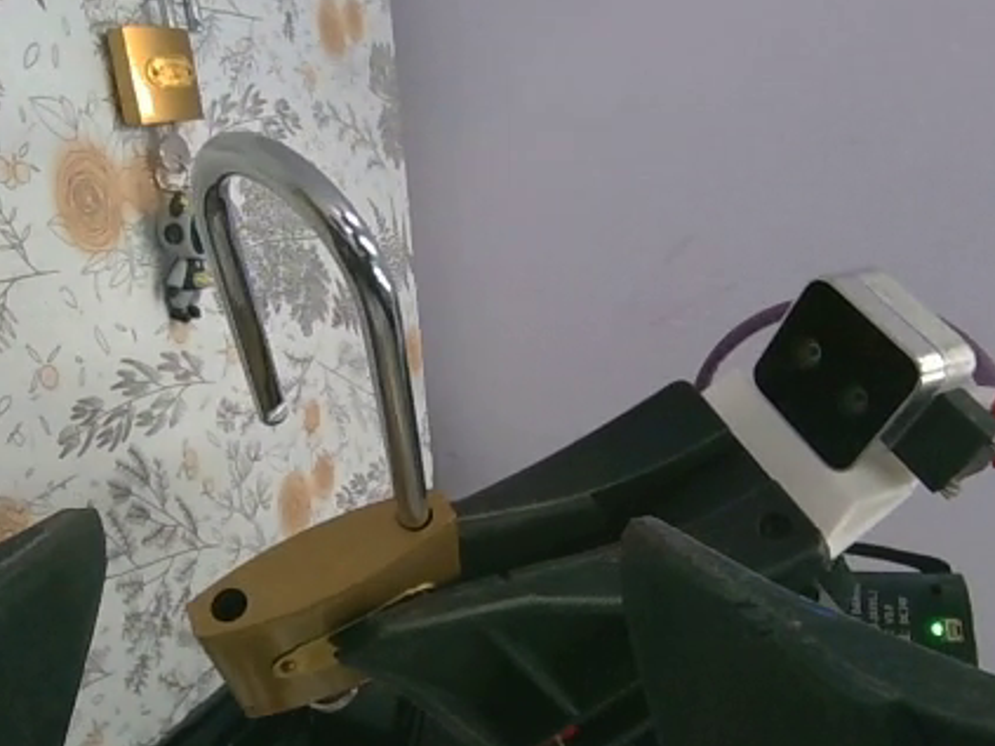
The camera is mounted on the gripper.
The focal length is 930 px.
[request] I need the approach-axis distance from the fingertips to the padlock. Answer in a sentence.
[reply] Projected onto the approach axis, the distance from the fingertips to the padlock comes to 28.8 centimeters.
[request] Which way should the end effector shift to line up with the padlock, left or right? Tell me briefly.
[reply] Measured against the claw, the padlock lies left.
